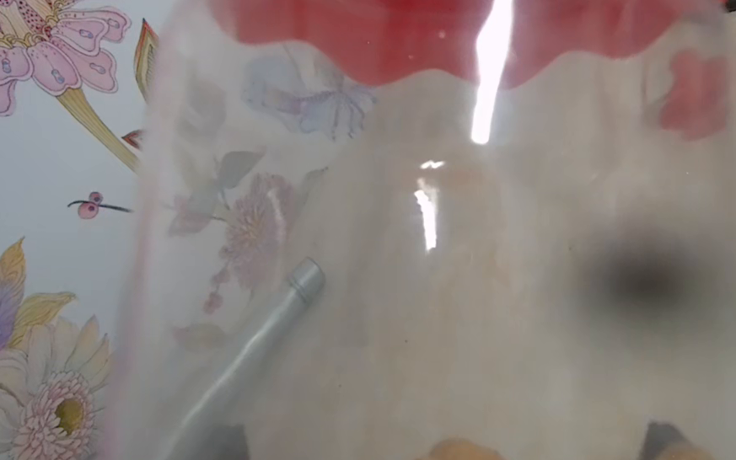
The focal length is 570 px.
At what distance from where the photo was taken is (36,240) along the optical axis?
0.433 metres

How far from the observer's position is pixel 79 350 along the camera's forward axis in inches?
18.12

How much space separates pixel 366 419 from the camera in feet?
0.727

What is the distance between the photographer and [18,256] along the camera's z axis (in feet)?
1.403

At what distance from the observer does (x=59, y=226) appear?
44.3 centimetres

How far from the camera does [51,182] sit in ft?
1.429

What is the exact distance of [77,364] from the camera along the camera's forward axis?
46.0 cm

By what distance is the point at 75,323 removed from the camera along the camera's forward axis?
0.456 metres
